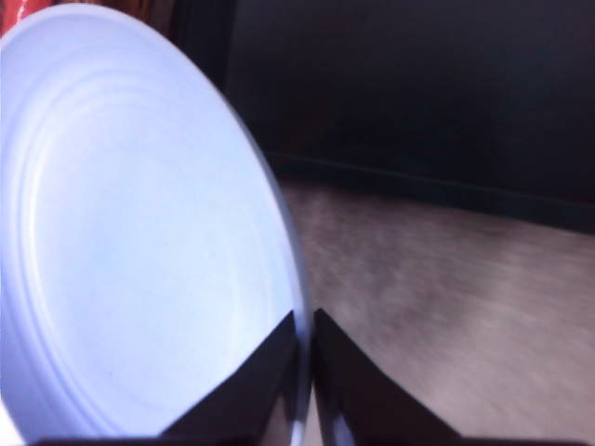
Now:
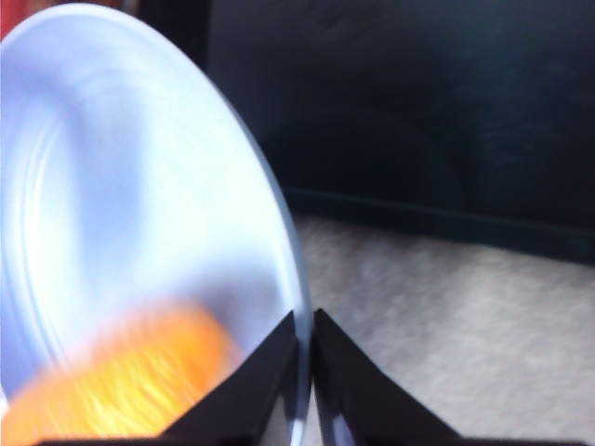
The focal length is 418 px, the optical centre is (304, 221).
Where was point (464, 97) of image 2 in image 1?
[490, 88]
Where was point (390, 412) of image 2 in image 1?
on the gripper
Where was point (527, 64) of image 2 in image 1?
[548, 64]
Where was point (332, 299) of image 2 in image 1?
[348, 265]
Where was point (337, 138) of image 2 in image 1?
[367, 118]
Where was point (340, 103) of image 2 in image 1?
[374, 86]
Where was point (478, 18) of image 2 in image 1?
[508, 21]
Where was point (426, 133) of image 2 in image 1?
[452, 118]
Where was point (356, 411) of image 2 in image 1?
on the gripper
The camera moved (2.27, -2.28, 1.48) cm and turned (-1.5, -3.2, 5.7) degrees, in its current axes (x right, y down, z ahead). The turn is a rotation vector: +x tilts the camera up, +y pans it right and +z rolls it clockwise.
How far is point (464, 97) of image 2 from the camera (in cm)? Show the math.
Same point in image 1: (490, 88)
Lens distortion: small
With the camera's turn undone = (490, 88) rotated by (1.5, 3.2, -5.7) degrees = (505, 52)
Disparity in y = 52 - 97 = -45 px
Pixels from centre = 52 - 221 = -169 px
Depth = (focal length * move down - pixels from centre * move ahead) / disparity = (418 * (-2.28) - (-169) * 1.48) / (-45) = (-953.04 - (-250.12)) / (-45) = -702.92 / (-45) = 15.6 cm
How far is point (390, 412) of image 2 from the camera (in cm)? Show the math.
Same point in image 1: it moves with the camera, so can't triangulate
Estimated depth: about 7.0 cm
